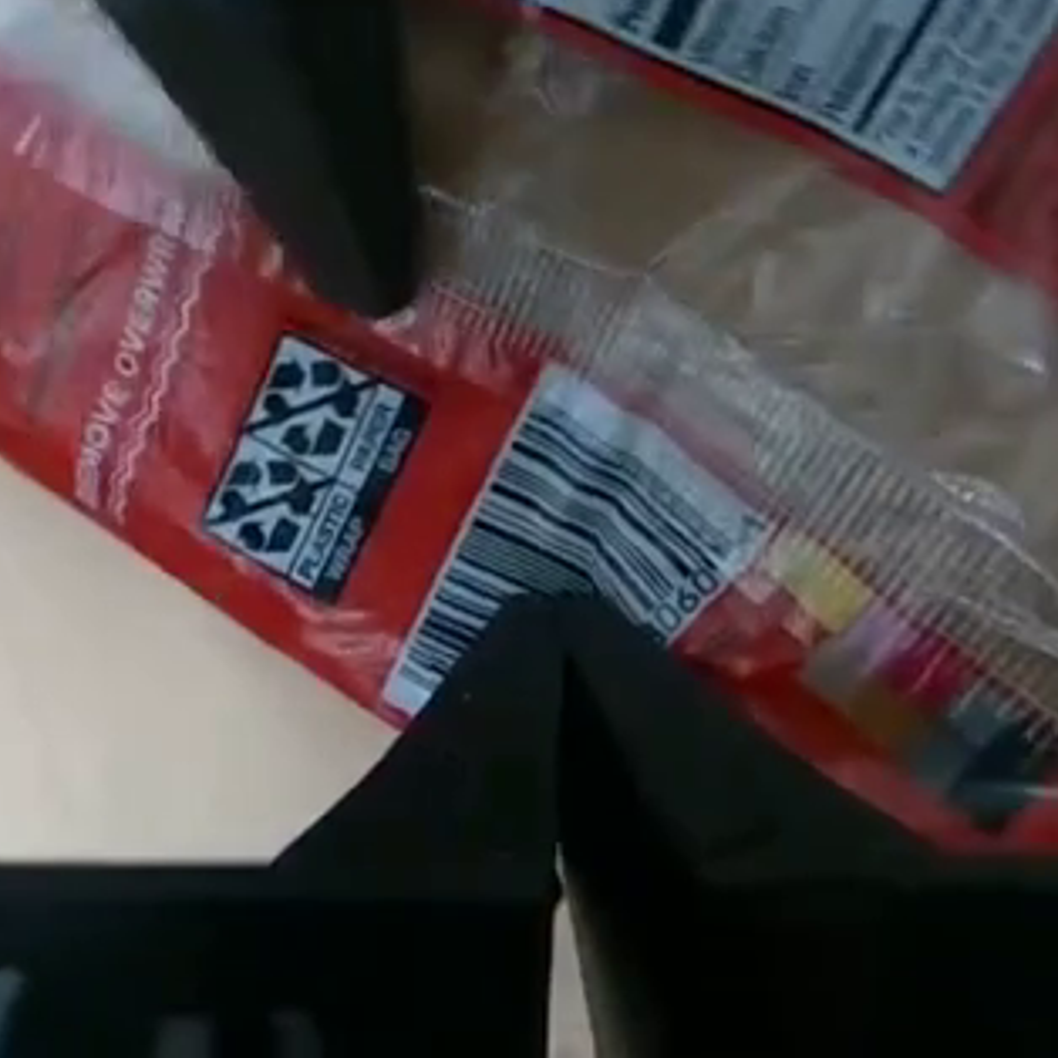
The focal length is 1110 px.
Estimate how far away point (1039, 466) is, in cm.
11.2
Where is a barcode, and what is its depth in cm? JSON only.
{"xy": [651, 503], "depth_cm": 12.1}
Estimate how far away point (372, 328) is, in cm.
13.2
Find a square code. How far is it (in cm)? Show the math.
Position in the image: (315, 473)
Endpoints: (263, 570), (357, 372)
Size in the image = √((357 − 263)² + (570 − 372)²) = 219 px
Physical size ≈ 2.7 cm
Distance = focal length × physical size ÷ size in the image = 1110 × 2.7 ÷ 219 = 13.7 cm
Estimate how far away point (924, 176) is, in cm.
11.7
